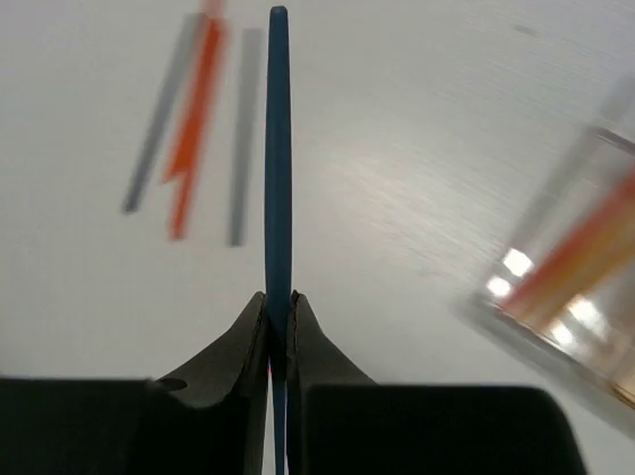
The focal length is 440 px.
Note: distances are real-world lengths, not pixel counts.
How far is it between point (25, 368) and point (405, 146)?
0.392 meters

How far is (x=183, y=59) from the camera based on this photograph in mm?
401

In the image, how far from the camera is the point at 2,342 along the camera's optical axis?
40.1cm

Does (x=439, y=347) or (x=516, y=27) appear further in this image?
(x=516, y=27)

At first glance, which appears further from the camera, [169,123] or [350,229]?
[169,123]

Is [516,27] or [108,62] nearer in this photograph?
[516,27]

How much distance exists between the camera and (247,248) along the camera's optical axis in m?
0.365

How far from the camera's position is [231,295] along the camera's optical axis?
1.187 ft

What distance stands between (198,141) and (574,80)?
0.298 m

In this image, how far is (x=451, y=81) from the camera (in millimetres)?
351

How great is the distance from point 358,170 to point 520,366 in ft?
0.613

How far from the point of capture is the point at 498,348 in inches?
12.47

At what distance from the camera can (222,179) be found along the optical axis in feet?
1.239

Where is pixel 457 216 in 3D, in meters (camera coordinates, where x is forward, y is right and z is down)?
(0.335, 0.104, -0.015)

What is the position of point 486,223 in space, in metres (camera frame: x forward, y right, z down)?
(0.331, 0.124, -0.010)

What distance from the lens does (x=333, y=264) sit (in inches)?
13.73

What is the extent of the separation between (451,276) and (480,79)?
0.501ft
